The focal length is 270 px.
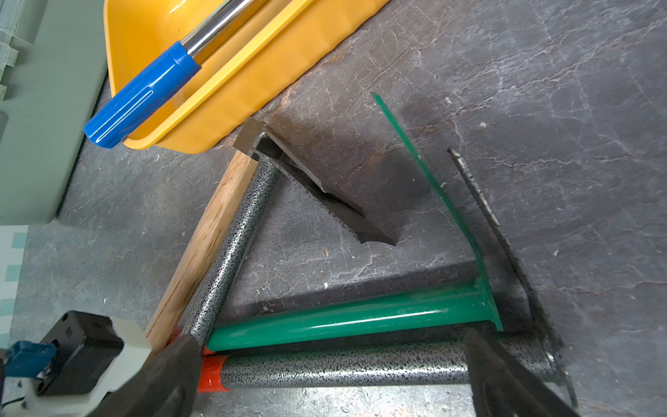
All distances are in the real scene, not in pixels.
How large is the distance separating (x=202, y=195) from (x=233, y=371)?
17.2 centimetres

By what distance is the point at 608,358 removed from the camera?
0.486ft

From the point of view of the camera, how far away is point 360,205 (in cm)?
21.9

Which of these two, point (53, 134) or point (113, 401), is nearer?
point (113, 401)

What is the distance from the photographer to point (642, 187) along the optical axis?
150 mm

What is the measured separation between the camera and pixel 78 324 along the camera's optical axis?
15.5 cm

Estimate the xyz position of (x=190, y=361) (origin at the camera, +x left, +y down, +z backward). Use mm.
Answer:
(47, 47, -91)

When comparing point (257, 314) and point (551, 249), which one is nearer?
point (551, 249)

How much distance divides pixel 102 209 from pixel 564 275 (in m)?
0.524

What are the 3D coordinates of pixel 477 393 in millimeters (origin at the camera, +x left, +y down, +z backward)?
(-48, 57, -92)

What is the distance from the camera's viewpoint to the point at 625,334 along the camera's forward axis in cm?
14.7

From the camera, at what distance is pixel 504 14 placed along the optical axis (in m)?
0.190

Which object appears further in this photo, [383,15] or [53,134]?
[53,134]

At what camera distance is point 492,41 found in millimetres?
192

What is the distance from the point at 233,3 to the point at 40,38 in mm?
338

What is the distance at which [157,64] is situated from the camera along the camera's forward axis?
0.222 metres

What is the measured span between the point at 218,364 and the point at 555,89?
31.2 cm
